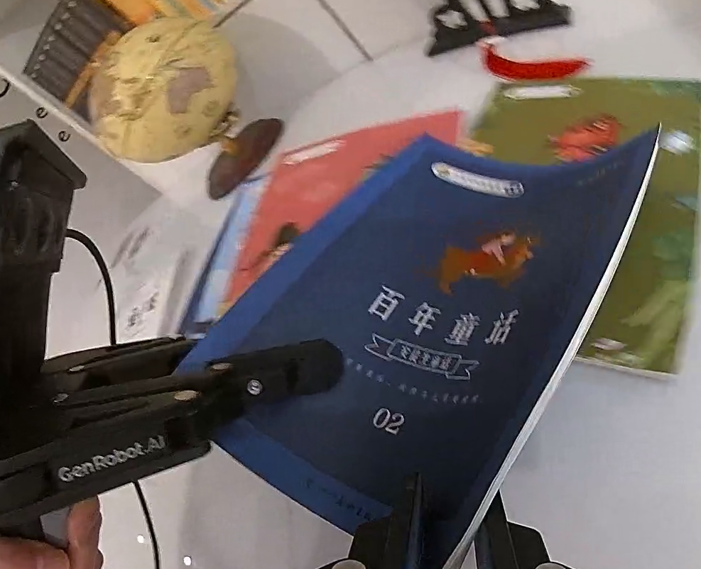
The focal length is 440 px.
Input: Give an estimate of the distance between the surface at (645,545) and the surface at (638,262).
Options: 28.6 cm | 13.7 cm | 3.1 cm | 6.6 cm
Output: 13.7 cm
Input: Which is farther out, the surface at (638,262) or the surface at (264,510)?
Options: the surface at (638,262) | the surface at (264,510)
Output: the surface at (264,510)
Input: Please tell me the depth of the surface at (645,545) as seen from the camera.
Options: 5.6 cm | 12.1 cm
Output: 12.1 cm
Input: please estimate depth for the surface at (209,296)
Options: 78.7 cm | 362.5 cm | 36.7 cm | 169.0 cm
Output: 36.7 cm
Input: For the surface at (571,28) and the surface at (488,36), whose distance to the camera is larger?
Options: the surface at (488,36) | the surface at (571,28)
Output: the surface at (488,36)
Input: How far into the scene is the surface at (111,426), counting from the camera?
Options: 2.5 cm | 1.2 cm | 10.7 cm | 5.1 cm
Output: 10.7 cm
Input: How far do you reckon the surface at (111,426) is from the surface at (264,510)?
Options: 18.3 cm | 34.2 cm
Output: 18.3 cm
